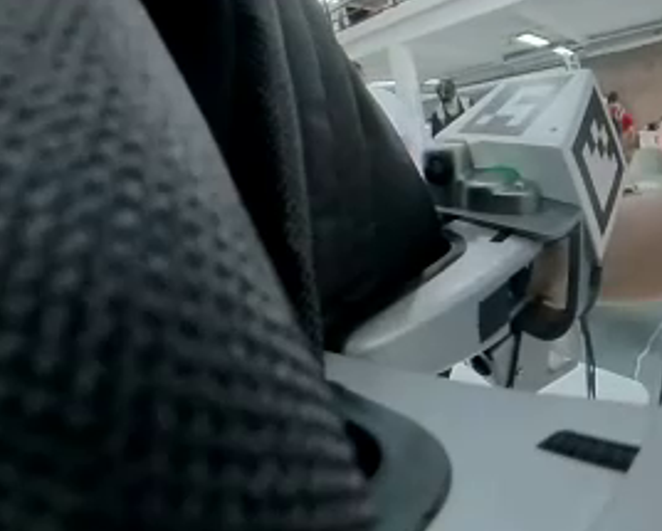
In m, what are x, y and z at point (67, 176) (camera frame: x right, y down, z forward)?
(-0.034, -0.011, 0.040)

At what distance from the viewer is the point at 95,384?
43 millimetres

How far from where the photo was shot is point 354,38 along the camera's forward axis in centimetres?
473.2

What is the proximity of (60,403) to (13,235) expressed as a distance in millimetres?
23

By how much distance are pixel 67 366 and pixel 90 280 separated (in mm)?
12

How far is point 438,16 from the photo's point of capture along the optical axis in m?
4.03

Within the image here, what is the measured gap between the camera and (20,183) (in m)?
0.04

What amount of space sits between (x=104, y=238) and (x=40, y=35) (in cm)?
3.4

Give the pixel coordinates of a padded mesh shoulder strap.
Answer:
(97,344)

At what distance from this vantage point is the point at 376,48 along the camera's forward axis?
460.6cm

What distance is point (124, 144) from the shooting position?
45 mm

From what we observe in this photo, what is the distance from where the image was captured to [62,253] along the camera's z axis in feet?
0.13

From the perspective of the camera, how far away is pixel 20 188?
0.117 feet

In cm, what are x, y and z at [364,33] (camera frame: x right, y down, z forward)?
(65.1, -302.7, 461.8)
